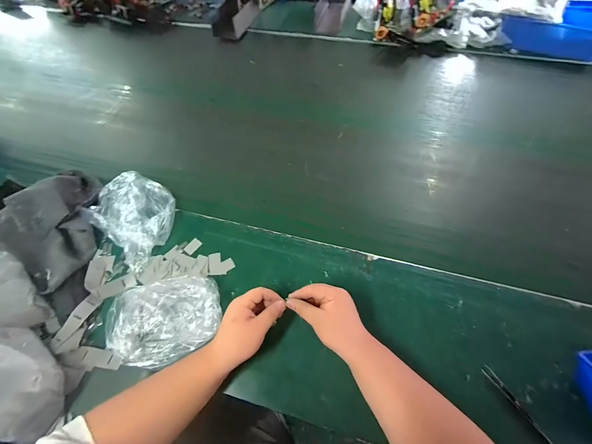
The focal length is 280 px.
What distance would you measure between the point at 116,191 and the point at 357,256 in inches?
20.48

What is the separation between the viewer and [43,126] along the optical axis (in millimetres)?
1363

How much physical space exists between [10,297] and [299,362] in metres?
0.494

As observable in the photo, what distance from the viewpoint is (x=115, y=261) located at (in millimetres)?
554

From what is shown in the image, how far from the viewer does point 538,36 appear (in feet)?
2.831

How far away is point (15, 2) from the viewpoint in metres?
1.318

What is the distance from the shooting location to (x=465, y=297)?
478mm

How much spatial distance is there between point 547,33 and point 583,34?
8.5 cm

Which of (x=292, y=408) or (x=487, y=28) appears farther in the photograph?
(x=487, y=28)

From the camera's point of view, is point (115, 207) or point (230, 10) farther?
point (230, 10)

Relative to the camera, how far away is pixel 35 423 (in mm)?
384

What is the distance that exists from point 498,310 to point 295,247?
37.3 centimetres

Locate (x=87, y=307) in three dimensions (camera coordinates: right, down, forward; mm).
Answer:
(-371, 152, 491)

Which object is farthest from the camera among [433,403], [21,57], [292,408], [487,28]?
[21,57]

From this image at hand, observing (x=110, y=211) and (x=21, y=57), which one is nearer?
(x=110, y=211)

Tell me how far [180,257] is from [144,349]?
0.561 feet

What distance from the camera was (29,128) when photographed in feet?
4.314

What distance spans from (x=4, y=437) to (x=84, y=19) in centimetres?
154.5

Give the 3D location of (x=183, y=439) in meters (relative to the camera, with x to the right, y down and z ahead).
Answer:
(-0.188, 0.364, 0.460)

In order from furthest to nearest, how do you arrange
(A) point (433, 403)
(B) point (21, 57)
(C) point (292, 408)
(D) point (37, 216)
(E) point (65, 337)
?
1. (B) point (21, 57)
2. (D) point (37, 216)
3. (E) point (65, 337)
4. (C) point (292, 408)
5. (A) point (433, 403)

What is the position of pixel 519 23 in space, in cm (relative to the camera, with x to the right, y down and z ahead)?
(71.2, -63.1, 87.5)

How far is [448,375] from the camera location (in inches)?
17.18

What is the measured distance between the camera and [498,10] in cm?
88.1
